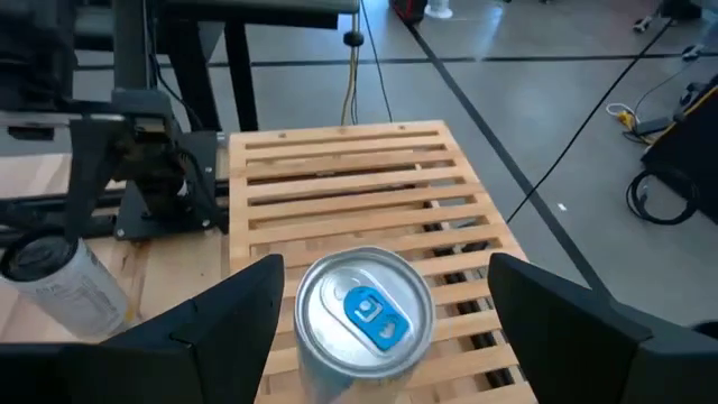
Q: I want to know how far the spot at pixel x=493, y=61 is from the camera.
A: 2.78 metres
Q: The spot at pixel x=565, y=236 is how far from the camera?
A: 1.66 metres
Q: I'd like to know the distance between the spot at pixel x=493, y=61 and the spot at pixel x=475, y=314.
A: 2.92 metres
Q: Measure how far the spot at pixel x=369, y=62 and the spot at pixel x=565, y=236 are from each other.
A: 1.72 metres
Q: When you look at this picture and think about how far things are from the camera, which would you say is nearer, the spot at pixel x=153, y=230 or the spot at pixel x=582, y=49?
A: the spot at pixel x=153, y=230
